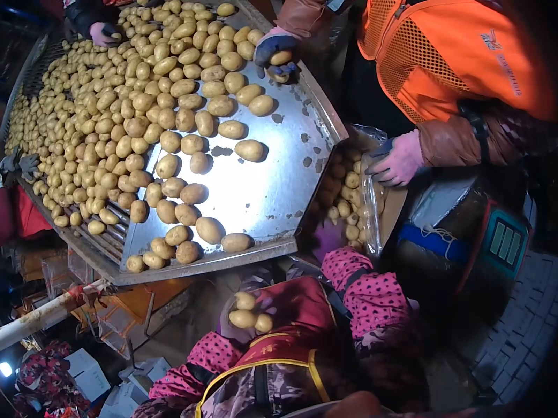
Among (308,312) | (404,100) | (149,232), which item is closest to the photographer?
(404,100)

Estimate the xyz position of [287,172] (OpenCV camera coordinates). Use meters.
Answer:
(0.021, -0.086, 0.502)

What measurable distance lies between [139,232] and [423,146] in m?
0.74

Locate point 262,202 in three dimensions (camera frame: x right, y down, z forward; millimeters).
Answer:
(-38, -16, 511)

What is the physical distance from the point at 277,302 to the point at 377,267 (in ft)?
1.86

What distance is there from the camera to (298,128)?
19.11 inches

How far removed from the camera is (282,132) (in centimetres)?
49.2

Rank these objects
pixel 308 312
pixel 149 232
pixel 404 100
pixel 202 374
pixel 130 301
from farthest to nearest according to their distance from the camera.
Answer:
pixel 130 301, pixel 308 312, pixel 149 232, pixel 404 100, pixel 202 374

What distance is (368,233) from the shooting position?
0.57 meters

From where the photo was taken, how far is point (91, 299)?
0.40 m

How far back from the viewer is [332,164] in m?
0.68

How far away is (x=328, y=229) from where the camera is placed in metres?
0.62

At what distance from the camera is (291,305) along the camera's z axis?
2.038 feet

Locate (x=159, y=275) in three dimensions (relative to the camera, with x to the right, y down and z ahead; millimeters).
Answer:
(-306, 173, 475)

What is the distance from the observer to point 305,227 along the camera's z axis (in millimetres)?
662

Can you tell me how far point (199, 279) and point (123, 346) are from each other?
0.67m

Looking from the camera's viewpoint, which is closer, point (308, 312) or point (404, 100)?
point (404, 100)

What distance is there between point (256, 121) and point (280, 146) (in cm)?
8.7

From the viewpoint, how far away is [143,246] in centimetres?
51.7

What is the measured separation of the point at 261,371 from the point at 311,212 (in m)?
0.51

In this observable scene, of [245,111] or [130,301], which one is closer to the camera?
[245,111]

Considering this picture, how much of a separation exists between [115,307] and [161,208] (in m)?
0.80

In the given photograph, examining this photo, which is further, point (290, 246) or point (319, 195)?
point (319, 195)
